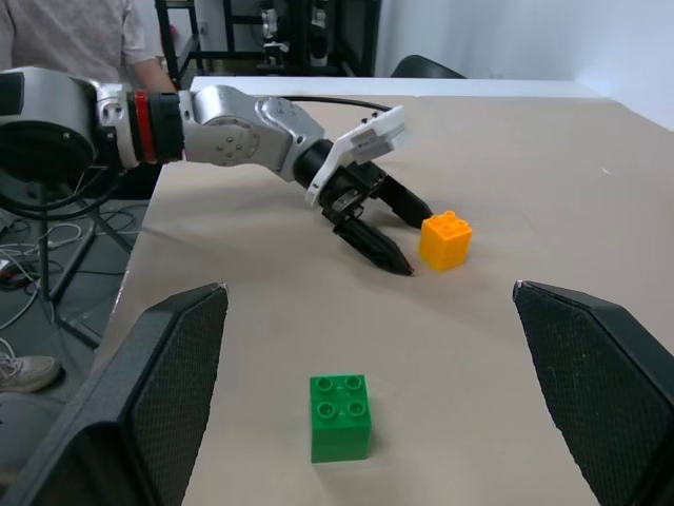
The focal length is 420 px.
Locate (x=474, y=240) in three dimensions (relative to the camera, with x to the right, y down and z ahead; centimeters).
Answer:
(14.1, -1.2, 40.5)

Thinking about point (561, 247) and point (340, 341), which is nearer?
point (340, 341)

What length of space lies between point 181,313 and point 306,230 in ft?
1.07

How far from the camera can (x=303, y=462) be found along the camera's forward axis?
0.23 m

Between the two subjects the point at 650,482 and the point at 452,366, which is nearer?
the point at 650,482

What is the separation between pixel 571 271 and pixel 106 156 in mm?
414

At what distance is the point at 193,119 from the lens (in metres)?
0.34

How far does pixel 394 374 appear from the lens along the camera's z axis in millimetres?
277

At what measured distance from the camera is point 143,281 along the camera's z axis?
0.34 meters

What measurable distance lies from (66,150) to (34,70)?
59 millimetres

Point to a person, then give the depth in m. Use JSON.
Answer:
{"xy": [74, 32], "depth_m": 0.923}

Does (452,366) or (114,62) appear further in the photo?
(114,62)

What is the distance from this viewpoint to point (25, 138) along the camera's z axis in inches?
11.18

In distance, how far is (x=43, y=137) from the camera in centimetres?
28.7

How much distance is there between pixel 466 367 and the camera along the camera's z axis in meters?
0.28

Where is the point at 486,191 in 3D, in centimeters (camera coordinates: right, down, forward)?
(18.3, -7.3, 48.5)

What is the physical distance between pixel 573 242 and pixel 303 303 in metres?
0.28

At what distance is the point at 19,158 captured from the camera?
29.5 cm
